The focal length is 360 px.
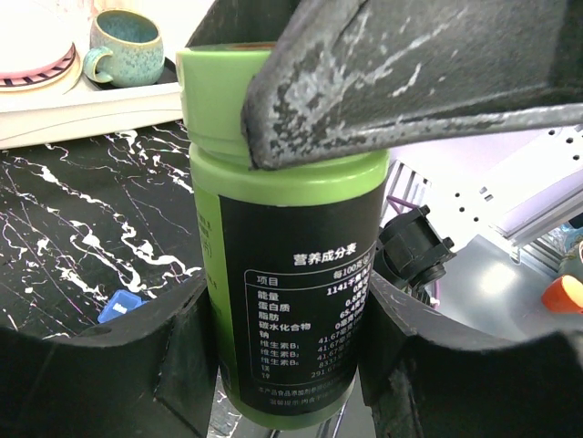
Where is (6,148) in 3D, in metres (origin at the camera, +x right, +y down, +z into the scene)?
(-0.353, -0.091, 0.433)

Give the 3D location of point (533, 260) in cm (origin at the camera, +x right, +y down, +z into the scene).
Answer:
(49.6, 7.9, 72.4)

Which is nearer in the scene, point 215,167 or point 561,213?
point 215,167

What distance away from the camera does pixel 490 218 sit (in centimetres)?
38.9

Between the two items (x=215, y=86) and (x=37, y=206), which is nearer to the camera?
(x=215, y=86)

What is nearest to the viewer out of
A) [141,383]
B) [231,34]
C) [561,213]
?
[141,383]

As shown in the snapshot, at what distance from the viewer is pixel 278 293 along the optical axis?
0.09 m

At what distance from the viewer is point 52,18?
1.786ft

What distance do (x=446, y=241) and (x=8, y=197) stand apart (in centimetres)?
50.7

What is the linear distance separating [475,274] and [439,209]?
29.2 cm

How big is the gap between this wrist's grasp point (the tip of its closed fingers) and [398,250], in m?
0.31

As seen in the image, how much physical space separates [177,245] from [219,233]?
39.3 centimetres

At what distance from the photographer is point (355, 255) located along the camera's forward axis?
86 millimetres

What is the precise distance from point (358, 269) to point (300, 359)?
29 mm

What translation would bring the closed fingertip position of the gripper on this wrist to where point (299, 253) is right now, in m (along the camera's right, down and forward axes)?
(0.003, -0.012, -0.070)

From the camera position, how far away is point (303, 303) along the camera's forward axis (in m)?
0.09

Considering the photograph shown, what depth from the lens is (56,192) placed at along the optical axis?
0.43 metres

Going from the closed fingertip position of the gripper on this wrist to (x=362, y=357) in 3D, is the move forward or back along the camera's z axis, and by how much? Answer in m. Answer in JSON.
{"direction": "back", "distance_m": 0.028}

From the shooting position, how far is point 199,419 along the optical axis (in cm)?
10.4

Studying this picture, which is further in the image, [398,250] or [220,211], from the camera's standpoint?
[398,250]

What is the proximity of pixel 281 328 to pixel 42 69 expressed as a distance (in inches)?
23.29

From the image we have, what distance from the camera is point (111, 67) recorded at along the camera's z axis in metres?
0.52

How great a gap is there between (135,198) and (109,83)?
0.685 feet

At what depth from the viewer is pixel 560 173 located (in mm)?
359

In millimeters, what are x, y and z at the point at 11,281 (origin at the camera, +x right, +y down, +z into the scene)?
(-289, 61, 360)

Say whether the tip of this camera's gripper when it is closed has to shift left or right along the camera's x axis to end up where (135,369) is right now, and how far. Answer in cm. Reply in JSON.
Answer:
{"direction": "left", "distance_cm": 2.5}

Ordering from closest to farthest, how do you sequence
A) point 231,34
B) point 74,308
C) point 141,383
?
point 141,383, point 231,34, point 74,308
